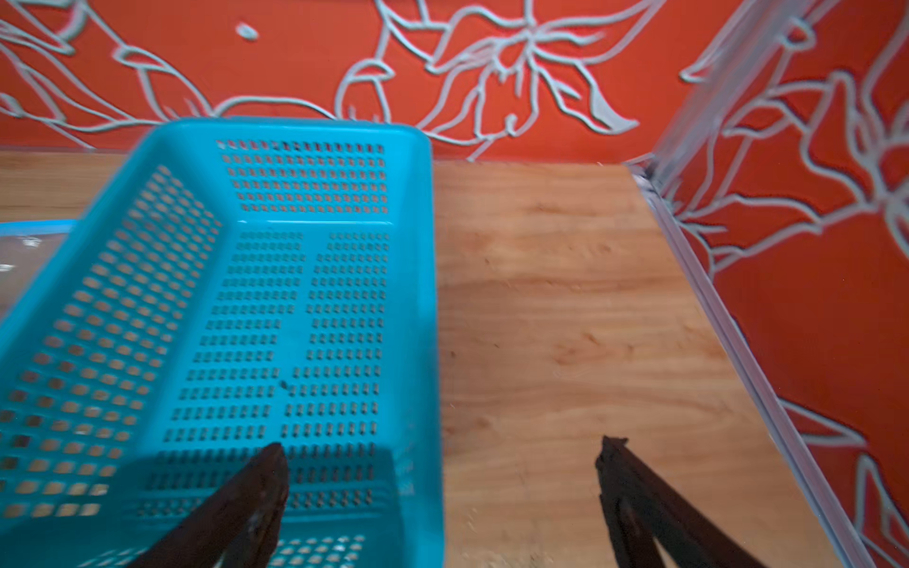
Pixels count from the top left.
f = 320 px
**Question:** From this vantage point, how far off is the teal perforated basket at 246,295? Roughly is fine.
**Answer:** About 33 centimeters

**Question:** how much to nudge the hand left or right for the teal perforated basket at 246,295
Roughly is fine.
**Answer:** Left by 20 centimeters

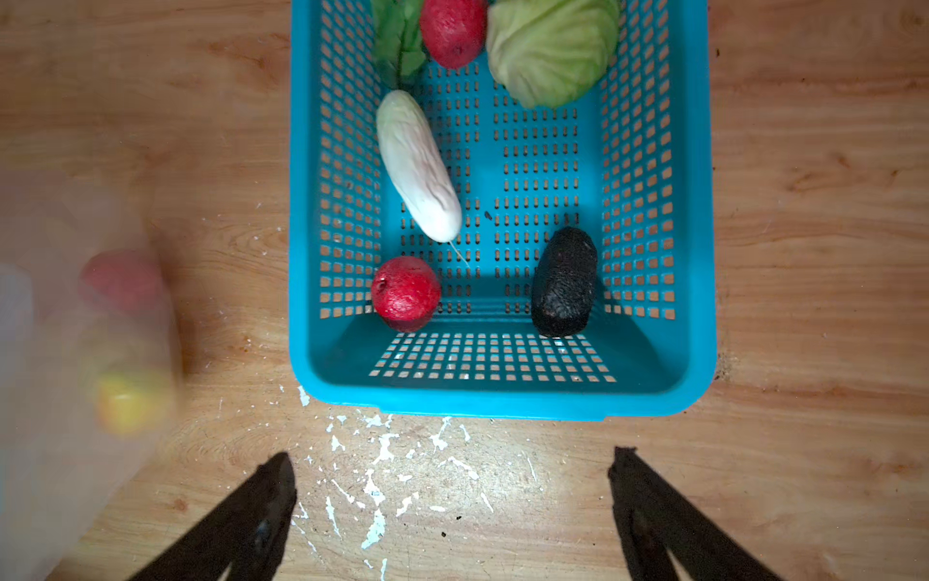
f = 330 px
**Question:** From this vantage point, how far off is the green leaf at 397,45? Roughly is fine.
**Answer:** About 29 centimeters

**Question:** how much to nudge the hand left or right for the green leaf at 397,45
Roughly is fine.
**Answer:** Left by 5 centimeters

